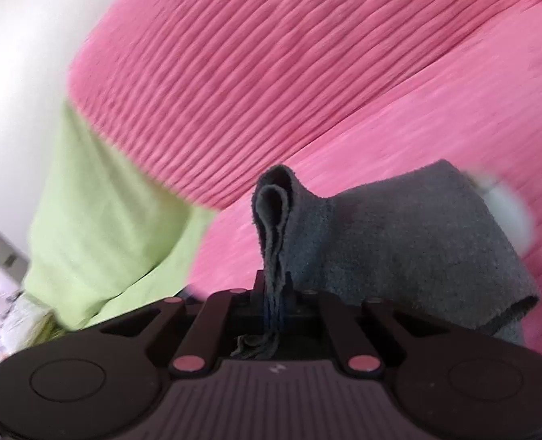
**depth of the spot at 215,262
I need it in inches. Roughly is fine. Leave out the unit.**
19

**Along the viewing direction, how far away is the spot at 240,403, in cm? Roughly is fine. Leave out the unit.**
5

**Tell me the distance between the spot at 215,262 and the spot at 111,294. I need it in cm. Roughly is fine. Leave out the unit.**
89

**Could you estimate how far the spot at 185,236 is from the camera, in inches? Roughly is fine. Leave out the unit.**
30

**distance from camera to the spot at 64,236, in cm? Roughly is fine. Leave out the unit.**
94

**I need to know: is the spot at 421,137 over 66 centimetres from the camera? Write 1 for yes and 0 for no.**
0

